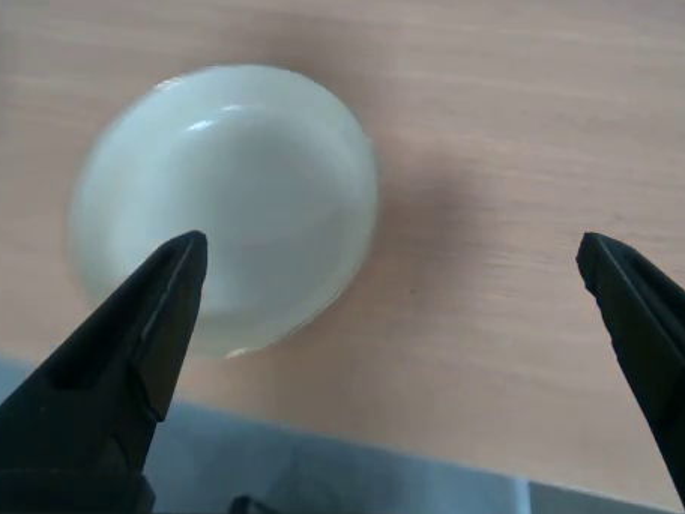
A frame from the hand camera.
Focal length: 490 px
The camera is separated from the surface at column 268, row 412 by 9 inches.
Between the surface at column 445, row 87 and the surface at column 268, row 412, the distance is 8 inches.
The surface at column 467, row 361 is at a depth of 9 inches.
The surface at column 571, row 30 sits 11 inches from the camera.
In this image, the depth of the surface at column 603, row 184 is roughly 10 inches.
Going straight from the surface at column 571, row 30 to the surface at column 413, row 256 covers 6 inches.
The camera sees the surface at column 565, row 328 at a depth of 9 inches.
